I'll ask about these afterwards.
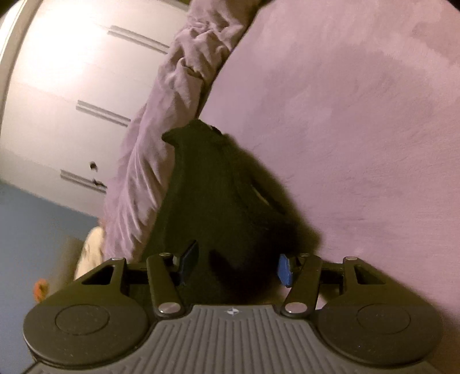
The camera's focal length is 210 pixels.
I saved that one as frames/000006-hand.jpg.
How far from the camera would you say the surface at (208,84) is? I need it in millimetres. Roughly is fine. 498
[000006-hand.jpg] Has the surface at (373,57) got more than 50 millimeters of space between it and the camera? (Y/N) Y
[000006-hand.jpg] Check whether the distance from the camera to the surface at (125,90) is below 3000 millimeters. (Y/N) Y
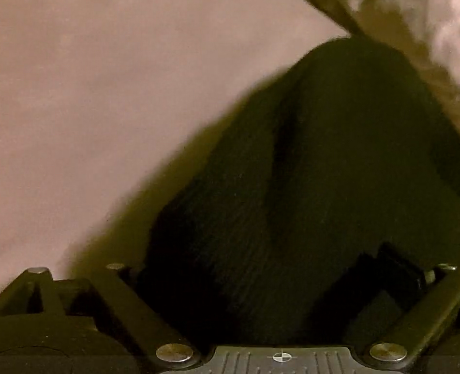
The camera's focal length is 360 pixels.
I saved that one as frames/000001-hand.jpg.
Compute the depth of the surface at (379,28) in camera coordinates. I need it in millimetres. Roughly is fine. 356
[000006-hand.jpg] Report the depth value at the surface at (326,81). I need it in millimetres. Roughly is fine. 154
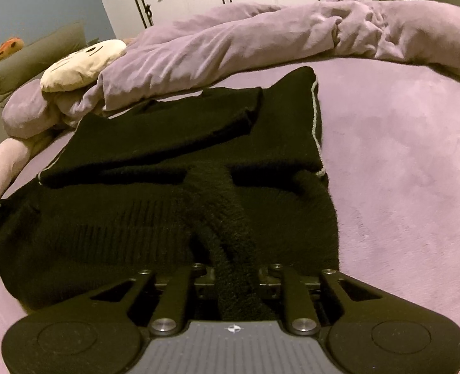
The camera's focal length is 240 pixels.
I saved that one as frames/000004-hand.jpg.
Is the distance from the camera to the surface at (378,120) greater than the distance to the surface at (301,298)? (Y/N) Y
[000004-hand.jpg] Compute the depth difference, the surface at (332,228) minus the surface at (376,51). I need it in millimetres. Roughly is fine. -270
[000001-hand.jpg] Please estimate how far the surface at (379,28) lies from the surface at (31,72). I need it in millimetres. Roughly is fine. 358
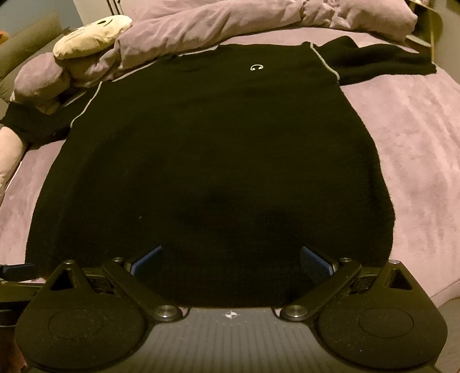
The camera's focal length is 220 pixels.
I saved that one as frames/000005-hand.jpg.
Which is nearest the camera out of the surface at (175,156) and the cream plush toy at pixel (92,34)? surface at (175,156)
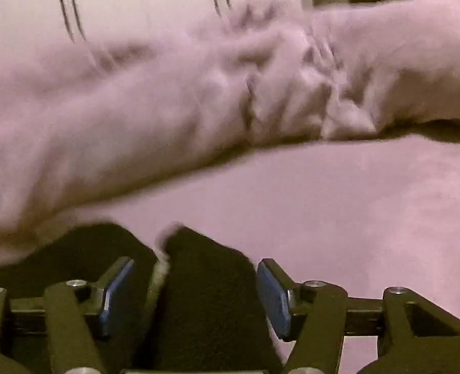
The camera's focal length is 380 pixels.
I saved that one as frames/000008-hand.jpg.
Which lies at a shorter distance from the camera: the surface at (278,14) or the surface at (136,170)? surface at (136,170)
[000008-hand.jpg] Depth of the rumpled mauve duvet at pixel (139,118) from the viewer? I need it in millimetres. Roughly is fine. 461
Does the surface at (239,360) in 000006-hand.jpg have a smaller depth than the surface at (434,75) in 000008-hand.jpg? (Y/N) Y
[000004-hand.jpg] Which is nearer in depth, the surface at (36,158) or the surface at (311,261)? surface at (311,261)
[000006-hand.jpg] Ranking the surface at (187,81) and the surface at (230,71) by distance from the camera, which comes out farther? surface at (187,81)
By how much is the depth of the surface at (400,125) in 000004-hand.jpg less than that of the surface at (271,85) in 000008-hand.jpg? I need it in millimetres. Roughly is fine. 260
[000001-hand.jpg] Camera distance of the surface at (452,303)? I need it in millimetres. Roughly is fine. 71
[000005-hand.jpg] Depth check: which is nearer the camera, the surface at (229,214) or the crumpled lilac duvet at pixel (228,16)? surface at (229,214)
